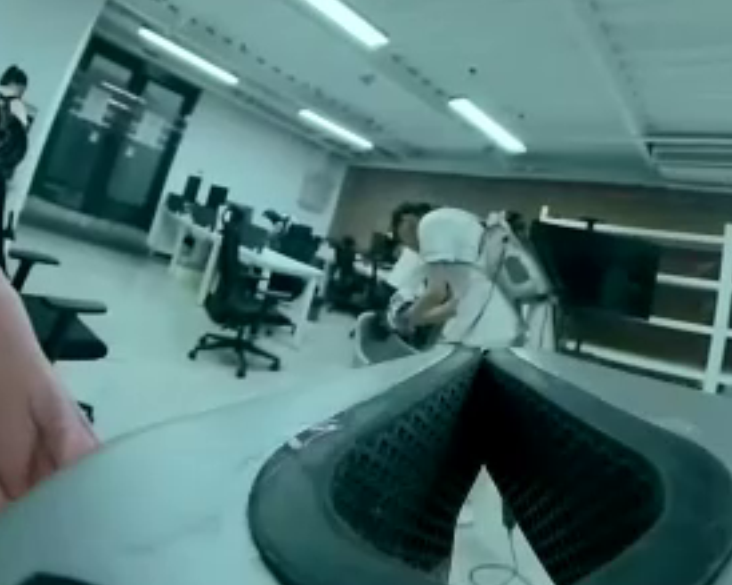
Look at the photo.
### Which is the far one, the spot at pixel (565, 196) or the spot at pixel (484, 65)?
The spot at pixel (565, 196).

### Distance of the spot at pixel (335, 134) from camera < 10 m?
Yes.

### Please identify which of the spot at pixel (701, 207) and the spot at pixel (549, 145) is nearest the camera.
The spot at pixel (701, 207).

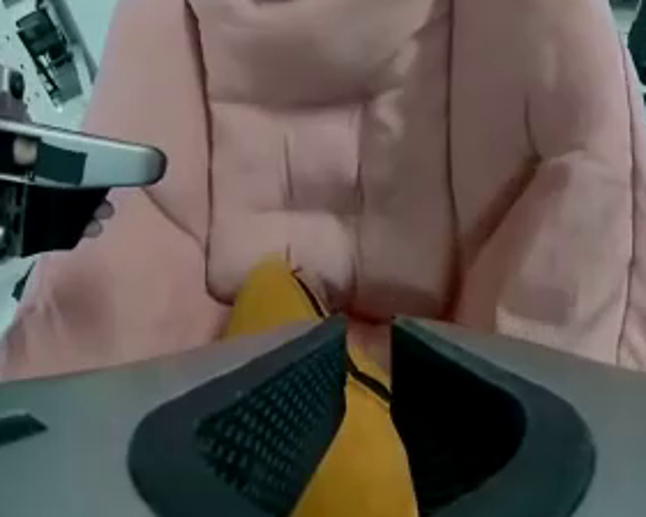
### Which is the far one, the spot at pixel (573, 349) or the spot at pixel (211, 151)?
The spot at pixel (211, 151).

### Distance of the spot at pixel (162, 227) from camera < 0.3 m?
No.

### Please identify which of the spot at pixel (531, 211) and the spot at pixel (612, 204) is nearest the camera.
The spot at pixel (612, 204).

